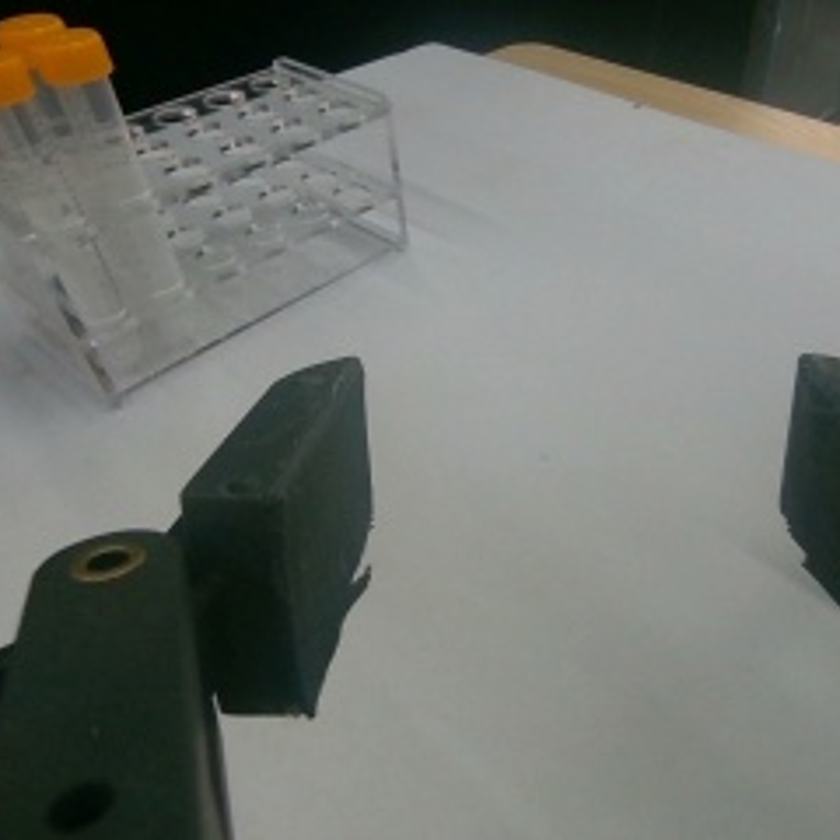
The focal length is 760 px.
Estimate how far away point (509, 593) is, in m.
0.226
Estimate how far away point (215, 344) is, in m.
0.316
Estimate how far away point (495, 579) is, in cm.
23.0
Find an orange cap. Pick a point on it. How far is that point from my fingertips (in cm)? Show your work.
Where the fingertips would meet: at (584, 464), depth ≈ 11.2 cm
Orange cap: at (68, 54), depth ≈ 22.8 cm
Ahead = object depth − fingertip depth = 22.8 − 11.2 = 11.6 cm
Right of the fingertips ≈ -14.6 cm
Down from the fingertips ≈ -11.7 cm
Distance = √(ahead² + right² + down²) = √(11.6² + (-14.6)² + (-11.7)²) = 22.0 cm
